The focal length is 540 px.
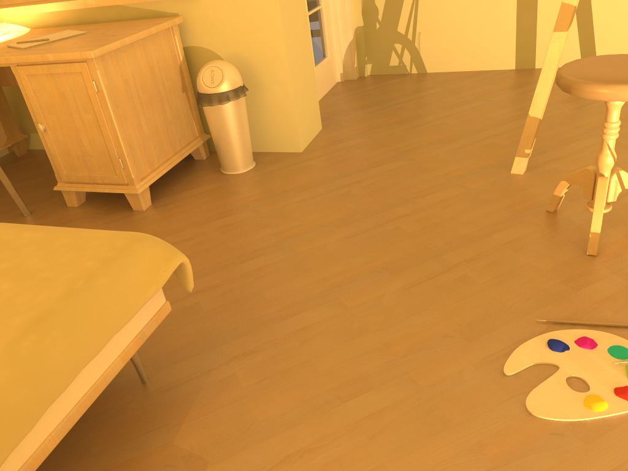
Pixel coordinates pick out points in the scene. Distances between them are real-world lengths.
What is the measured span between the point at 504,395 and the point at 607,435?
0.75 feet

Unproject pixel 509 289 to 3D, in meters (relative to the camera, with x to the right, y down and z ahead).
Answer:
(0.60, 0.16, 1.67)

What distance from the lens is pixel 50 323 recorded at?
1.12 meters

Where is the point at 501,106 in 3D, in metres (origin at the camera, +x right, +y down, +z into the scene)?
(1.05, -0.72, 3.04)

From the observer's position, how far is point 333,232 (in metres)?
2.10

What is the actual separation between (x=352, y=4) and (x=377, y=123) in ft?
3.70

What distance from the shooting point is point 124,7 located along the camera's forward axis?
9.00ft

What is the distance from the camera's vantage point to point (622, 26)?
328 cm

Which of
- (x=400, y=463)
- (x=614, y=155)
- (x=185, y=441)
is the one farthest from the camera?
(x=614, y=155)

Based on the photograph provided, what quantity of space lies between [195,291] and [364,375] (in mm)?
720

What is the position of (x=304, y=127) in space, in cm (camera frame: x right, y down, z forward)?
(-5, -57, 286)

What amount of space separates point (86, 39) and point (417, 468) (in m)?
2.18

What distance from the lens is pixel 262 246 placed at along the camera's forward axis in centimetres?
208

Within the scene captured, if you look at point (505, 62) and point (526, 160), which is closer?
point (526, 160)

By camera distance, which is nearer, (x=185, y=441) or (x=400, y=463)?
(x=400, y=463)

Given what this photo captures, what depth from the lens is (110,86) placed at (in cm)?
226

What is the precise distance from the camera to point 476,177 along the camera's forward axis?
7.68 feet

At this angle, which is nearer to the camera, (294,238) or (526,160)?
(294,238)

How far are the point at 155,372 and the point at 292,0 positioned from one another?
1885 millimetres

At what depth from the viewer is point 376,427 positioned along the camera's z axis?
1299 millimetres

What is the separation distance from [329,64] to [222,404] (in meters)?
2.82

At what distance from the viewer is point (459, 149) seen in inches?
103

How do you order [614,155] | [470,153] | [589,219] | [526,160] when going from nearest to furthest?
[614,155] < [589,219] < [526,160] < [470,153]
